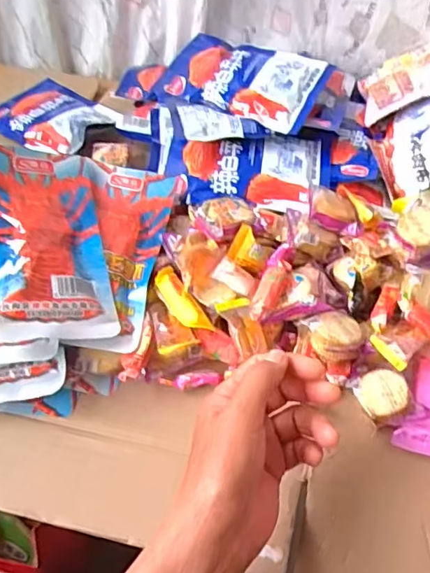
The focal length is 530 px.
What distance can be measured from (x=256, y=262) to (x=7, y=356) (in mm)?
221

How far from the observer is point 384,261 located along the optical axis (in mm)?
495

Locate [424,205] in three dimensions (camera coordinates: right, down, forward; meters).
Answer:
(0.198, -0.077, 0.499)

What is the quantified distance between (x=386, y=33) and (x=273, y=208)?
292mm

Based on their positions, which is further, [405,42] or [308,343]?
[405,42]

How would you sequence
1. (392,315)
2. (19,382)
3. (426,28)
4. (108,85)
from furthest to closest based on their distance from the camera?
1. (108,85)
2. (426,28)
3. (392,315)
4. (19,382)

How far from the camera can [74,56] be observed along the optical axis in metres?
0.741

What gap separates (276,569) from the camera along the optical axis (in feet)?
1.204

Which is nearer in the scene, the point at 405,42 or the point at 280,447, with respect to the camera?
the point at 280,447

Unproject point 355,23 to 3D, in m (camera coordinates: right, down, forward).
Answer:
(0.170, -0.319, 0.641)

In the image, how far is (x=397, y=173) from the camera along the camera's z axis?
0.542m

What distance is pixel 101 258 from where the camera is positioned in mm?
459

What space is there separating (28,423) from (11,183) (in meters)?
0.210

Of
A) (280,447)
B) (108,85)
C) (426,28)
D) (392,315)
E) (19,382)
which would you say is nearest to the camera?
(280,447)

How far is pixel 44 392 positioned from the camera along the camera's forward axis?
412mm

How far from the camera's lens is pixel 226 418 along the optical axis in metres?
0.312

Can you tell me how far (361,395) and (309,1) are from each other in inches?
18.80

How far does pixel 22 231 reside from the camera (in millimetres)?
444

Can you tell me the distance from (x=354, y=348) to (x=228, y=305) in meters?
0.109

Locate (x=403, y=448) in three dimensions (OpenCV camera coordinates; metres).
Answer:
(0.145, 0.125, 0.406)

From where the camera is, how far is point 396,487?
39.5cm

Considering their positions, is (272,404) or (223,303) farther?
(223,303)

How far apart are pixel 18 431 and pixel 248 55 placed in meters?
0.467
